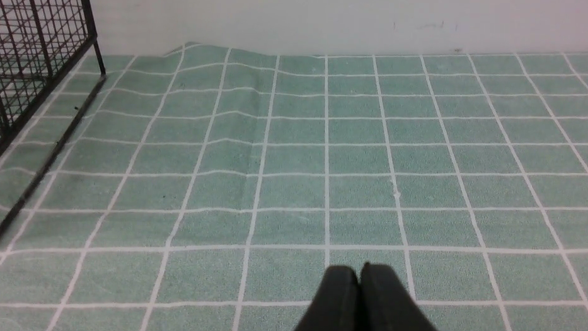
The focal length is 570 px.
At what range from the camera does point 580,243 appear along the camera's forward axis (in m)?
0.373

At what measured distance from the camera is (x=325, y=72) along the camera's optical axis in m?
0.590

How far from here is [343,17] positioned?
589 mm

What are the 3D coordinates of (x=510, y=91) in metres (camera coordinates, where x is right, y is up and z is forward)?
(0.208, 0.071, 0.537)

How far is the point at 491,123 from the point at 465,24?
14.1 centimetres

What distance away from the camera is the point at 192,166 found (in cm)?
46.2

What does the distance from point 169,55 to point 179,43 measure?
1.7cm

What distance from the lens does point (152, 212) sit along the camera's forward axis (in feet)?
1.369

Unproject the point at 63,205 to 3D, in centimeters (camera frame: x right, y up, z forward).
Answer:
(-16.4, -2.9, 42.8)

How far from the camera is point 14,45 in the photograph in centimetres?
54.3

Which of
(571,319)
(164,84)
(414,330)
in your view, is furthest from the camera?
(164,84)

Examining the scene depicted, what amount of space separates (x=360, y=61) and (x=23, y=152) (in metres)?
0.328

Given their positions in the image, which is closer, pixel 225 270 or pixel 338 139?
pixel 225 270

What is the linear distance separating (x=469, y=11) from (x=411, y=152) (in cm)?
20.1

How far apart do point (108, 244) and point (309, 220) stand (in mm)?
135

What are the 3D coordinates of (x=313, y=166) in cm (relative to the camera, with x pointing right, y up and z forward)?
(1.6, -0.1, 45.8)

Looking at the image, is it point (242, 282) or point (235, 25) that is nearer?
point (242, 282)

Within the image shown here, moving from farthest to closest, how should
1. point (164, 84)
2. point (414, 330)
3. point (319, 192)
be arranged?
point (164, 84) > point (319, 192) > point (414, 330)

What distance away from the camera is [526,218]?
395 mm

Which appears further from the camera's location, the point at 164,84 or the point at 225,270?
the point at 164,84

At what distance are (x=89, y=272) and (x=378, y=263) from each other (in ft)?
0.598

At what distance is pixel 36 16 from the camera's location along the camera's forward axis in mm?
514

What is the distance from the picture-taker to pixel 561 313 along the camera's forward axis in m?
0.327
